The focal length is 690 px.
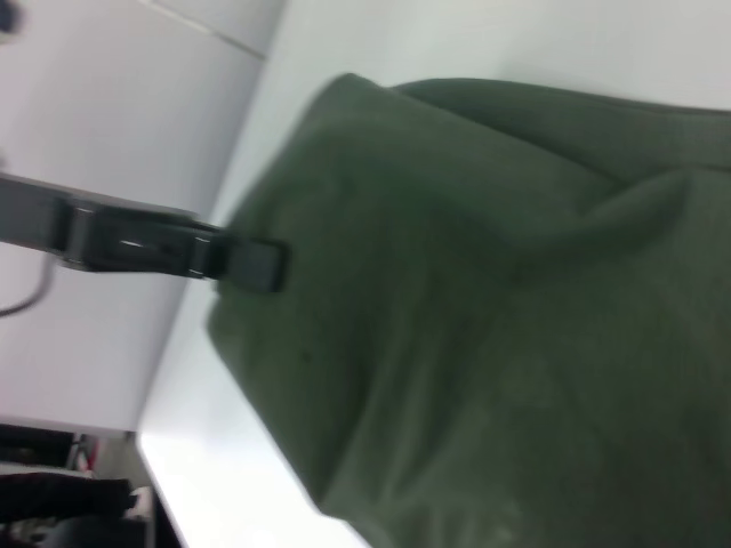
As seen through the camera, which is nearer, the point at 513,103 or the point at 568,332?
the point at 568,332

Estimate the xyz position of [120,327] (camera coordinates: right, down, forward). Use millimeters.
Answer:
(-252, 51, 696)

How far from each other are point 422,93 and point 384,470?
19.9cm

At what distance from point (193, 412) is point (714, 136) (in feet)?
1.501

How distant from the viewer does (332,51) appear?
21.43 inches

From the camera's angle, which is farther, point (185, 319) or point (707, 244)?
point (185, 319)

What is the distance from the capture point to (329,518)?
1.215 ft

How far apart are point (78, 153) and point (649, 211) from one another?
1.930 ft

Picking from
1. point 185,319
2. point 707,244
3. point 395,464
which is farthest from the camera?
point 185,319

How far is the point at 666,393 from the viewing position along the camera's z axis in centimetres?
21.6

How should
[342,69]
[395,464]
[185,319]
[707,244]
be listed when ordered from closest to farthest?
[707,244], [395,464], [342,69], [185,319]

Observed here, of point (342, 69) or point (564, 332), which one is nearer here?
point (564, 332)

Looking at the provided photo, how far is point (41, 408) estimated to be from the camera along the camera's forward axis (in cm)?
66.6

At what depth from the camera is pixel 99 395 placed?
2.264 ft

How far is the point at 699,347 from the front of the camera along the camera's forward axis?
8.43 inches

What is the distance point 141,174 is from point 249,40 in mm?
178

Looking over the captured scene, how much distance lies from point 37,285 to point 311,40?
34.7 centimetres

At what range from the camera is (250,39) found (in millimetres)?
724

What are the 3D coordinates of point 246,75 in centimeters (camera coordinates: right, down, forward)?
(-13.3, -21.2, 73.3)

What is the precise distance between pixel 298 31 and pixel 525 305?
44.5cm

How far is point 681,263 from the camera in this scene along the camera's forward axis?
0.229 m

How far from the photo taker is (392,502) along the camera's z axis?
270mm

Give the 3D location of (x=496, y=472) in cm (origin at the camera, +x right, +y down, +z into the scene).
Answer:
(4.3, 6.7, 23.9)
